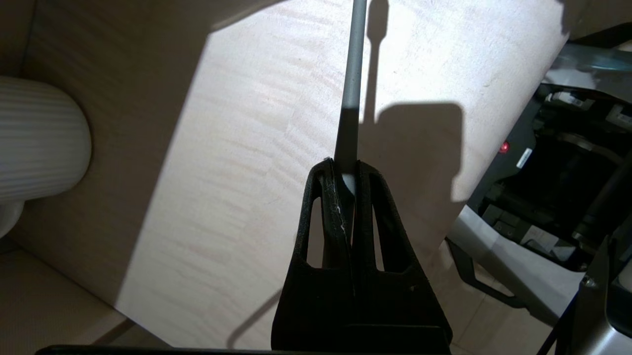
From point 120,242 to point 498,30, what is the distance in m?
0.307

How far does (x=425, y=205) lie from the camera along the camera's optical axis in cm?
20.4

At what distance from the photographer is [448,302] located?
3.207 ft

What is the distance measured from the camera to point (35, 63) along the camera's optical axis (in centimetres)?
25.3

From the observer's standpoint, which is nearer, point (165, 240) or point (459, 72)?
point (459, 72)

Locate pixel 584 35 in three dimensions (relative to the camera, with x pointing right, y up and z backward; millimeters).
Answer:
(520, 283, -616)

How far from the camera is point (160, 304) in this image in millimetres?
261

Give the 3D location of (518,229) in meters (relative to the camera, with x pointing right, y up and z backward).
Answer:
(0.438, -0.104, -0.689)

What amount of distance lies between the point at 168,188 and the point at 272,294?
112mm

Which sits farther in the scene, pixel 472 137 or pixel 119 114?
pixel 119 114

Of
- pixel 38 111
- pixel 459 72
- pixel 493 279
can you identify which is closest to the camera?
pixel 459 72

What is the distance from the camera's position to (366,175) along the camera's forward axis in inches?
4.77

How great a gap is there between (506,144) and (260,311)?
600 mm

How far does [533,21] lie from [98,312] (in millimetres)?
372

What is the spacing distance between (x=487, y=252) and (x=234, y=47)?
675 mm

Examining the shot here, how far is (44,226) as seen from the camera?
277mm

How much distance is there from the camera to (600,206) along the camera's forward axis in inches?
14.67

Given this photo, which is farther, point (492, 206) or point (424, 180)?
point (492, 206)

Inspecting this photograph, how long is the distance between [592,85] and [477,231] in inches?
13.50

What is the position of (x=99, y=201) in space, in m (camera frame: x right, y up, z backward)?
(-0.176, -0.016, -0.259)

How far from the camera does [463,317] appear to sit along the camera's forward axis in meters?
0.971

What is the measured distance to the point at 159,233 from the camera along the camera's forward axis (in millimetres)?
251

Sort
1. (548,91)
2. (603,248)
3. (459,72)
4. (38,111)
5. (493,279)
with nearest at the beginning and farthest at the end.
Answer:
1. (459,72)
2. (38,111)
3. (603,248)
4. (548,91)
5. (493,279)
